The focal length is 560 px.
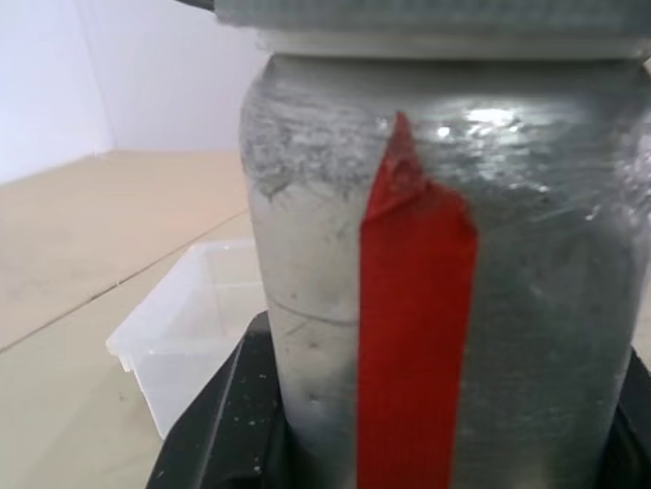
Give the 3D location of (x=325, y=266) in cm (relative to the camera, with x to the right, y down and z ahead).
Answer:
(0.0, 0.2, 5.9)

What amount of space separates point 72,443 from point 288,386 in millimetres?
194

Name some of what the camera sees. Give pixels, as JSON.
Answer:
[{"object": "box", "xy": [195, 325]}, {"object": "jar", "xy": [458, 296]}]

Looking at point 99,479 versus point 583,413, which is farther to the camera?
point 99,479

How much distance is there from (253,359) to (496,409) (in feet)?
0.104

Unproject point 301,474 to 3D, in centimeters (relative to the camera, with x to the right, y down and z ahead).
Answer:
(-0.3, 2.7, 6.5)

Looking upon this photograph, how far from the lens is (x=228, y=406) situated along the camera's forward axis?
0.065 m

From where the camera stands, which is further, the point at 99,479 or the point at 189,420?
the point at 99,479

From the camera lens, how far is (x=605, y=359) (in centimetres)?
5.5

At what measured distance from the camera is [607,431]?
6.0 centimetres

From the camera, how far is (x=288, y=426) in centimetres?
6.5

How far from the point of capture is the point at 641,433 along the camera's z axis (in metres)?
0.057

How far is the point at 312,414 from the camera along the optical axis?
0.060m

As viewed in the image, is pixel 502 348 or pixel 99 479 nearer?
pixel 502 348

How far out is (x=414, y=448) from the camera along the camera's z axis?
0.057m

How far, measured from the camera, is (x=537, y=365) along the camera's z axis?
0.054 m

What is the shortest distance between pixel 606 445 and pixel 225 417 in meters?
0.044
